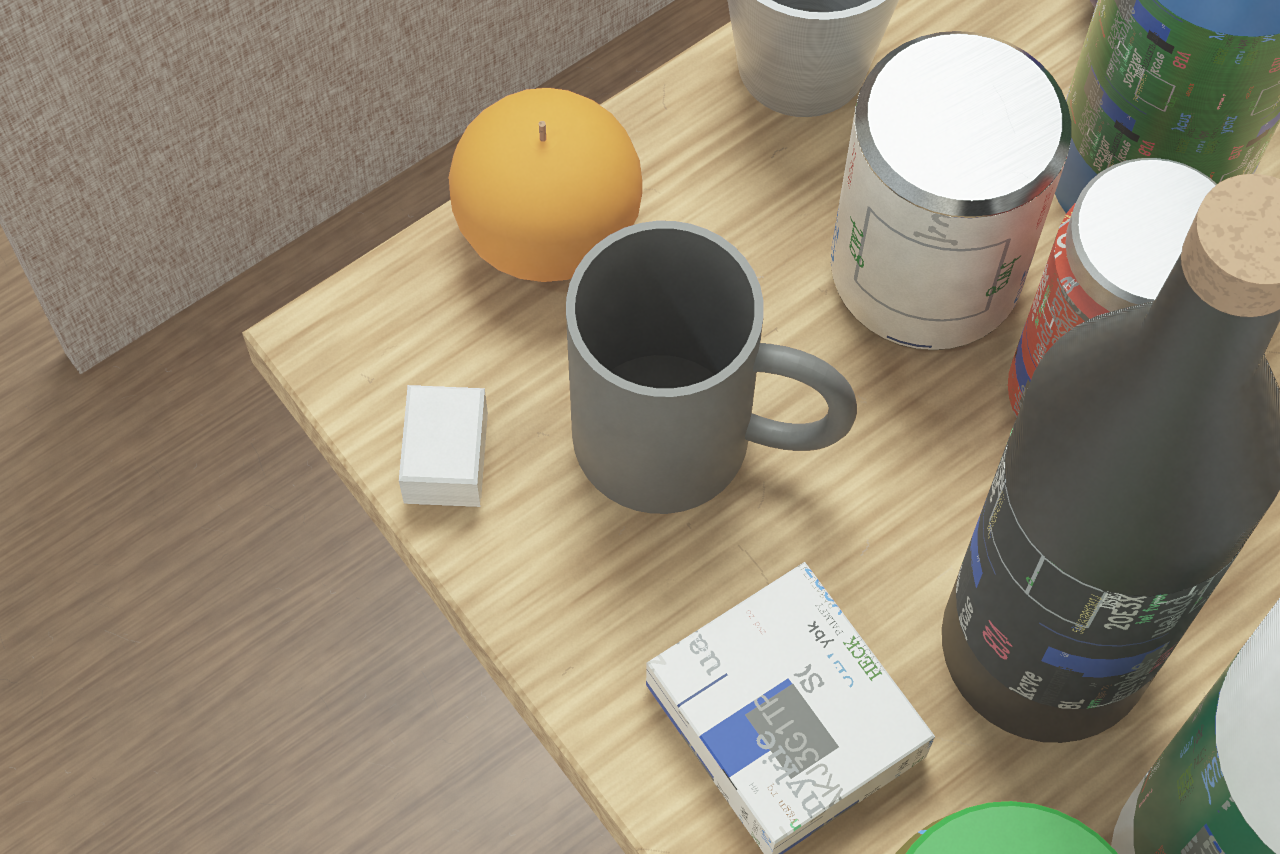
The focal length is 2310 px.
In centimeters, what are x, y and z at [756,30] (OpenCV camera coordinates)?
(4.3, -14.7, 85.8)

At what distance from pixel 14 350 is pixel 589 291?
2.853ft

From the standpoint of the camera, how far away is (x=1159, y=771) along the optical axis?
728mm

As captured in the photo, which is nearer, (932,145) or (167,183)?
(932,145)

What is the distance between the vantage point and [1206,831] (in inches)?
26.47

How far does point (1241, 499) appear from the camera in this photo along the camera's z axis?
2.075 ft

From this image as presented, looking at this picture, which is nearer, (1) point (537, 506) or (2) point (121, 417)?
(1) point (537, 506)

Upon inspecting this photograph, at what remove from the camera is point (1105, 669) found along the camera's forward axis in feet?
2.407

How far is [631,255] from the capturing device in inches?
31.08

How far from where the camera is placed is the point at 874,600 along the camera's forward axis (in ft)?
2.723

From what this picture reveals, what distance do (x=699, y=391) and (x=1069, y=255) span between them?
5.07 inches

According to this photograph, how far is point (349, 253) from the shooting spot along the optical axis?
1.589m

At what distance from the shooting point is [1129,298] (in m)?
0.738

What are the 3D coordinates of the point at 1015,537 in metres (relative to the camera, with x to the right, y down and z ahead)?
(0.112, 0.033, 0.689)

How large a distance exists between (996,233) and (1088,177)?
9.3cm

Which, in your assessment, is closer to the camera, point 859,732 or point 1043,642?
point 1043,642

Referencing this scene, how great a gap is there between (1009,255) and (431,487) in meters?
0.221
